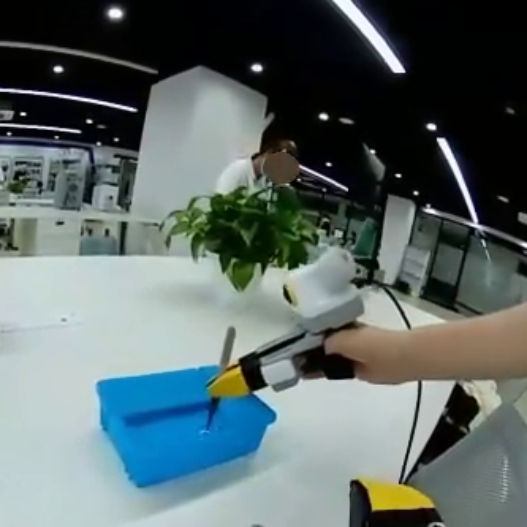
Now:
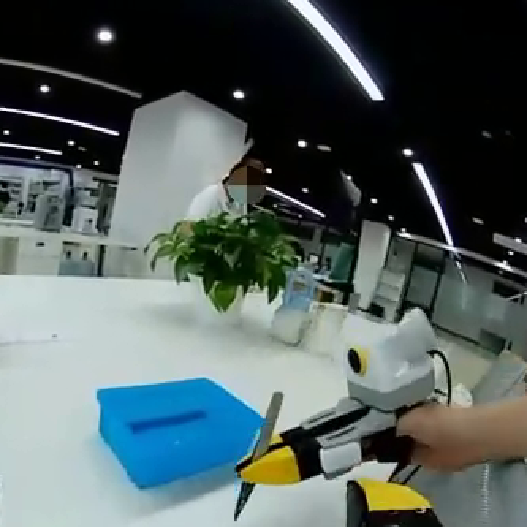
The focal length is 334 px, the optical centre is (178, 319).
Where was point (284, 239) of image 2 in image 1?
[303, 215]
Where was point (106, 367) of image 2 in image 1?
[114, 354]
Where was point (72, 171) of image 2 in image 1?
[92, 149]
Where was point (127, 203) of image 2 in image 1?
[147, 179]
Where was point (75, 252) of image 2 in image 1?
[96, 229]
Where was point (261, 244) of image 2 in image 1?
[280, 220]
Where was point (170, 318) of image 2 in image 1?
[186, 298]
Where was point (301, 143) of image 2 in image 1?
[323, 116]
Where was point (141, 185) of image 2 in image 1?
[162, 161]
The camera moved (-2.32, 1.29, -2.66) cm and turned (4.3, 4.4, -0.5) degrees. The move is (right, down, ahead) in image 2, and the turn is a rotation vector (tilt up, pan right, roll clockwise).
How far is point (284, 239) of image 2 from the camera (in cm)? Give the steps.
Same point in image 1: (303, 215)
Lens distortion: too large to triangulate
Depth by eye ≈ 85.2 cm
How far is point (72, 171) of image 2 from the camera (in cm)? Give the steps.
Same point in image 1: (92, 149)
Lens distortion: too large to triangulate
Depth by eye ≈ 544.3 cm
